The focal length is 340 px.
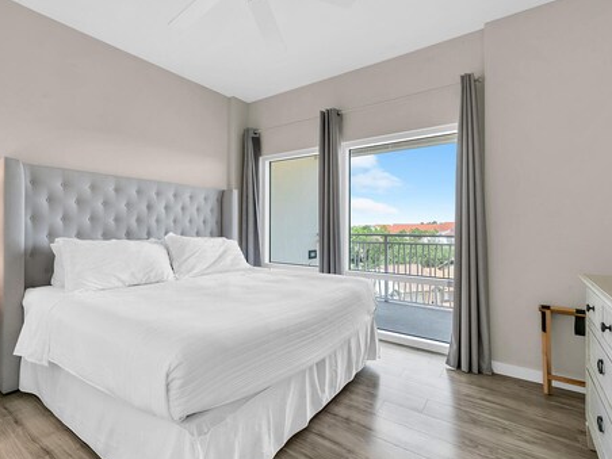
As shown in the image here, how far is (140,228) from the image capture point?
10.6ft

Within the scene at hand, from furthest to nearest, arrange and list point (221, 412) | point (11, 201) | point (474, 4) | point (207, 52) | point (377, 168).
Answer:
1. point (377, 168)
2. point (207, 52)
3. point (474, 4)
4. point (11, 201)
5. point (221, 412)

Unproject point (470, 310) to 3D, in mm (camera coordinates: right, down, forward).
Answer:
(1349, 683, 2848)

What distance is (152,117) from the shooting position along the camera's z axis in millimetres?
3423

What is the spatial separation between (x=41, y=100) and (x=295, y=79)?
2435 millimetres

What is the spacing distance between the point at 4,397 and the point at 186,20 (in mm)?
2838

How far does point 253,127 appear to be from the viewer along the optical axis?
442 cm

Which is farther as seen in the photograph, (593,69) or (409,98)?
(409,98)

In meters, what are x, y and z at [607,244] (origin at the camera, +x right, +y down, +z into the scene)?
(2.09, 0.11, 2.48)

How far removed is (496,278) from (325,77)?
8.72ft

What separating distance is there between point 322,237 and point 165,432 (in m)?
2.60

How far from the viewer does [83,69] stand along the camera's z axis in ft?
9.46

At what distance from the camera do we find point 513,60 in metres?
2.81

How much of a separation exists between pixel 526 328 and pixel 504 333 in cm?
16

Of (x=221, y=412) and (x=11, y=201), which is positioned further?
(x=11, y=201)

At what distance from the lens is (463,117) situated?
9.68 ft

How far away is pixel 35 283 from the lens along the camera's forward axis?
2448mm

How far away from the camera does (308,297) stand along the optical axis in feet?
6.84

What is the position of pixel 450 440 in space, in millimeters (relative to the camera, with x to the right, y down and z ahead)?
(801, 1191, 1891)

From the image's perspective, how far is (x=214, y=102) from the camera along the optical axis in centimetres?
410

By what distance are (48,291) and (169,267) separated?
2.88 ft

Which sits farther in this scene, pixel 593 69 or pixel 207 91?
pixel 207 91

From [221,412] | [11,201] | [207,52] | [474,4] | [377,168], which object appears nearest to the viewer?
[221,412]
